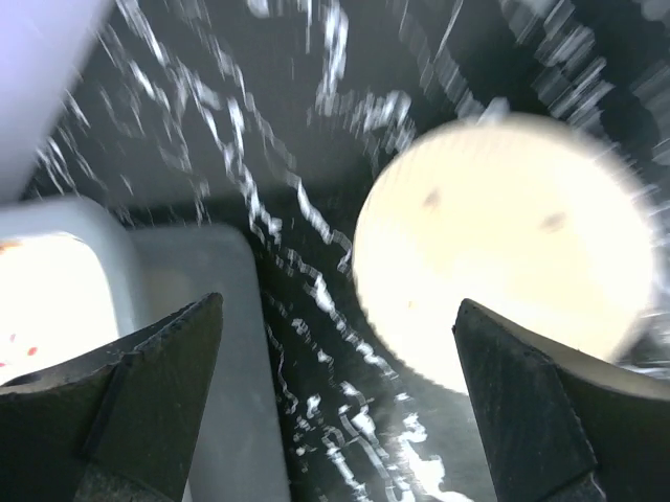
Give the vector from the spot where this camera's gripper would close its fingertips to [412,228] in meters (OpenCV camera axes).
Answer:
(0.051, -0.037, 0.124)

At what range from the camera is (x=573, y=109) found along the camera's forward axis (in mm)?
226

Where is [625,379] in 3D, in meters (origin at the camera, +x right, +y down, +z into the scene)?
(0.055, 0.024, 0.077)

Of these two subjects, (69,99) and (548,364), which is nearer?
(548,364)

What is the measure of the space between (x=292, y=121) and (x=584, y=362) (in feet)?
0.895

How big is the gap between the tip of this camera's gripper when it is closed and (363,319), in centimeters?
17.0

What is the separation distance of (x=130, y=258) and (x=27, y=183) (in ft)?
1.380

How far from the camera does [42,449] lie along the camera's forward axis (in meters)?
0.061

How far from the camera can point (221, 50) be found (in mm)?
331

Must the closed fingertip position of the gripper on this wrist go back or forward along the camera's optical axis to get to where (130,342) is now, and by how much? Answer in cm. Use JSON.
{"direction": "back", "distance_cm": 5.0}

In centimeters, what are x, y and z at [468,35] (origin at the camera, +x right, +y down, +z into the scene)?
(7.8, -13.3, 24.5)

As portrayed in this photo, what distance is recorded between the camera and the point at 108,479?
0.079m

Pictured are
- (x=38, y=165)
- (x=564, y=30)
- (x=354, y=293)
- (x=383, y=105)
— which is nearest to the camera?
(x=564, y=30)

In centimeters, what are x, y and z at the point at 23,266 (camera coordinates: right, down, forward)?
(-23.1, 0.8, 29.6)

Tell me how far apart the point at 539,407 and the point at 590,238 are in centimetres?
18.3

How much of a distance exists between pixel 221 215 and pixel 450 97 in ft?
0.707

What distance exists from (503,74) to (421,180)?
77 millimetres

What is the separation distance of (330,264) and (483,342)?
0.206 m

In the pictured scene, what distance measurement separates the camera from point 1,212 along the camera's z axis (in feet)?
0.851

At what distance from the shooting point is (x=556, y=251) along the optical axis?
243mm

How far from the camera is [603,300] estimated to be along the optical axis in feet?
0.773

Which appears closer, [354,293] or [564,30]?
[564,30]

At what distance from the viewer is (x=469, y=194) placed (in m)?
0.256

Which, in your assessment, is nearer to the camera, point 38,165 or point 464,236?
point 464,236

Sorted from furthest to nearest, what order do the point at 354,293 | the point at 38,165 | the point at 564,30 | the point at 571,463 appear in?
the point at 38,165 → the point at 354,293 → the point at 564,30 → the point at 571,463

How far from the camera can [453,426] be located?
11.64 inches

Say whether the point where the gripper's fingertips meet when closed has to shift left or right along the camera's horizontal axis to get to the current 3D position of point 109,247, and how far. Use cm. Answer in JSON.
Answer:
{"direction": "left", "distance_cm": 11.7}
